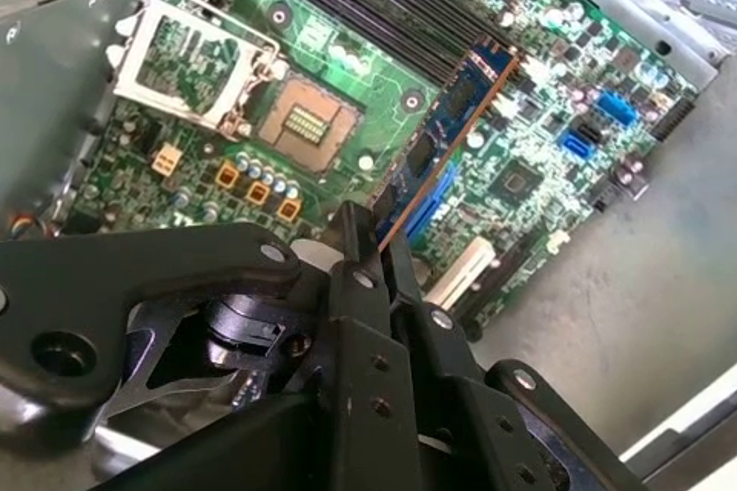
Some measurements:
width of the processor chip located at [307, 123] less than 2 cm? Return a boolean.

false

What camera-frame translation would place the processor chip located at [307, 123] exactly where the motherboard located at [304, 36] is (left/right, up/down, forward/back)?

0.0 cm left / 3.6 cm up / 2.1 cm back

